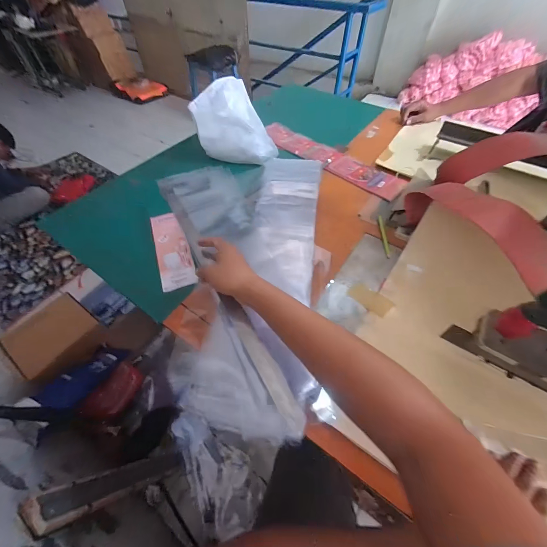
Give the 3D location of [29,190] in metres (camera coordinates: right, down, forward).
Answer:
(-1.739, -0.591, 1.843)

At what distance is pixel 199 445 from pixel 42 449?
1.700 ft

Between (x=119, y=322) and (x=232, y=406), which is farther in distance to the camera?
(x=119, y=322)

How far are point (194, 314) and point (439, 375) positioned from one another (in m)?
0.443

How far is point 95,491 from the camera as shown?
0.692 m

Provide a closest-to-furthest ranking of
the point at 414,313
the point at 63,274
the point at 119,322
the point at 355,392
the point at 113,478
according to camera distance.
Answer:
the point at 355,392 → the point at 414,313 → the point at 113,478 → the point at 119,322 → the point at 63,274

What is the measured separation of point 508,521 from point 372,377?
0.126 metres

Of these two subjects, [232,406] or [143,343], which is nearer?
[232,406]

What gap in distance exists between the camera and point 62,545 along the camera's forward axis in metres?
0.551

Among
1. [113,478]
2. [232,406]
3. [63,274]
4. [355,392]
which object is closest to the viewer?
[355,392]

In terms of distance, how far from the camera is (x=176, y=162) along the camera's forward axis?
828mm

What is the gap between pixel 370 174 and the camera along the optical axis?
2.549 ft

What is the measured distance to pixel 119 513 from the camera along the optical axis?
2.352 ft

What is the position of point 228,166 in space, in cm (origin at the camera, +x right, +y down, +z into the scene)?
(-13.9, -33.3, 80.9)

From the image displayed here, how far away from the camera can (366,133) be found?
3.118 feet

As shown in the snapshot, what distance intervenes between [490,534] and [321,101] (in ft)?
4.858

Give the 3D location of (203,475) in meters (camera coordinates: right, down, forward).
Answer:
(-0.268, 0.771, 0.986)

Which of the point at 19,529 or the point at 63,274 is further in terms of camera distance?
the point at 63,274

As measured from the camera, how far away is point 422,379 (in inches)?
16.76

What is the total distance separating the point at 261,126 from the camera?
80.4 centimetres

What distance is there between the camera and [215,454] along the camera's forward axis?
3.360ft

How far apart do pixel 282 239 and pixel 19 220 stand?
2.185m

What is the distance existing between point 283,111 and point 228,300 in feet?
3.832
